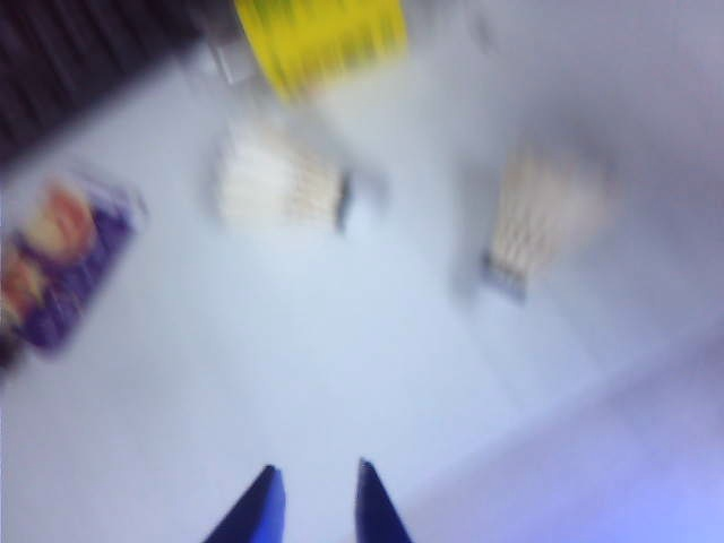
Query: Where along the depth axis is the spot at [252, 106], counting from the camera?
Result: 33.7 cm
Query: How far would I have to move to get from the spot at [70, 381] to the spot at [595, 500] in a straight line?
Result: 32.3 cm
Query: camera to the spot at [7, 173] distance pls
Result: 33.1 cm
